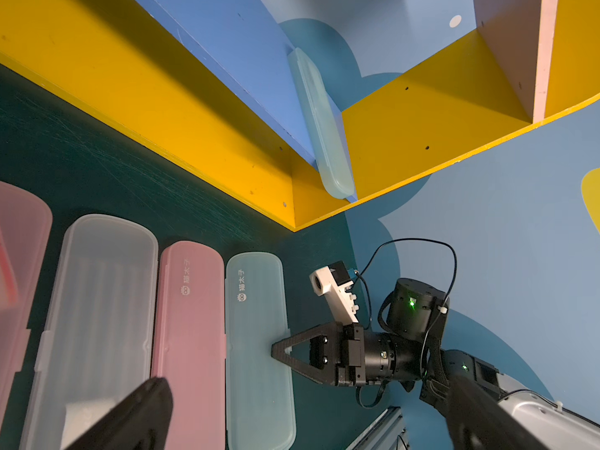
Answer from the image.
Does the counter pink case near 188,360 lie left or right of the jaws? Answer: left
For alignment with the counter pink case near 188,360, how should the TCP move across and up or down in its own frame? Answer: 121 millimetres to the left and 154 millimetres down
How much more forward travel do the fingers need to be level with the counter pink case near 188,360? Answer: 130 millimetres
